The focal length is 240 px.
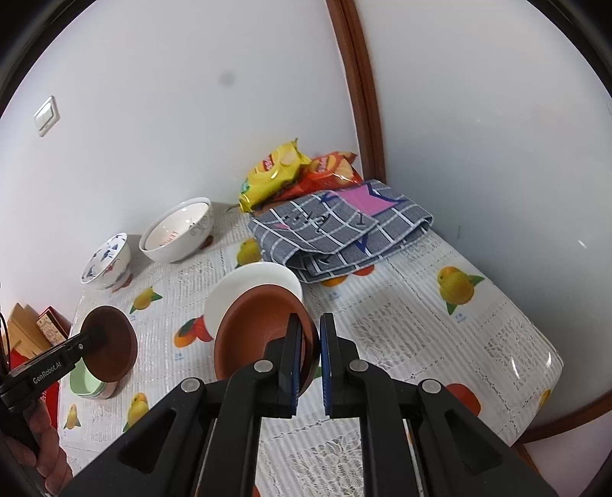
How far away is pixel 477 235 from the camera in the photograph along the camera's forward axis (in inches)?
15.82

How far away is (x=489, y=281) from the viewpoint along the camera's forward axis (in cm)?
27.0

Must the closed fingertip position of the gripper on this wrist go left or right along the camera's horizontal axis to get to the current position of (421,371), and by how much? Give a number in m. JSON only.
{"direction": "right", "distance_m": 0.119}

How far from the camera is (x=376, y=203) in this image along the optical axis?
393 mm

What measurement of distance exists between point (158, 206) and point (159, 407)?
62.2 cm

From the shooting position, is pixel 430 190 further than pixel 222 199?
No

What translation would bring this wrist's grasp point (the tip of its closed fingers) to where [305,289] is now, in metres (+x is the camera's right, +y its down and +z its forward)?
(-0.009, 0.004, 0.208)

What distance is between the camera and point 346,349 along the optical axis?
3.56 inches

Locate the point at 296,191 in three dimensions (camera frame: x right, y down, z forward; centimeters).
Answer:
(-3.1, -15.0, 49.5)

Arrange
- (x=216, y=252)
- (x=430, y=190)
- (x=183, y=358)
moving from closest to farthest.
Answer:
(x=183, y=358) < (x=216, y=252) < (x=430, y=190)

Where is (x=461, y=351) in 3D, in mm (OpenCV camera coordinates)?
(174, 104, 217)

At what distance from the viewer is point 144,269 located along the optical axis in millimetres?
480

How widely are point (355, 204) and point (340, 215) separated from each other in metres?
0.034

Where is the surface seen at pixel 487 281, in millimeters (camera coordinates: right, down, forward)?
(254, 30, 270)

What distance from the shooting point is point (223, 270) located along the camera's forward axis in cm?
40.7

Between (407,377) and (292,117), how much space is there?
0.599m

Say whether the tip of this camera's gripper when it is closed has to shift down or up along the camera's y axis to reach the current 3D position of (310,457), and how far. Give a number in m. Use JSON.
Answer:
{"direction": "down", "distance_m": 0.159}

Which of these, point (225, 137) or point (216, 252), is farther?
point (225, 137)

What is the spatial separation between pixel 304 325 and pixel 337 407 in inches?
1.97

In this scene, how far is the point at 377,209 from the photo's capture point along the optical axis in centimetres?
38.6

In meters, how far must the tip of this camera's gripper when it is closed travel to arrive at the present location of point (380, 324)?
0.170

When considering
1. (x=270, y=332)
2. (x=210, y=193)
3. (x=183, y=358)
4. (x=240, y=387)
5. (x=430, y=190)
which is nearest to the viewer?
(x=240, y=387)

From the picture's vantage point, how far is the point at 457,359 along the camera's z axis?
212 millimetres

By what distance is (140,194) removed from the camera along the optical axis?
1.580ft

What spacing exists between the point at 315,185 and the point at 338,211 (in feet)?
0.375

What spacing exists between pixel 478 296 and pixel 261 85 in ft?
2.021
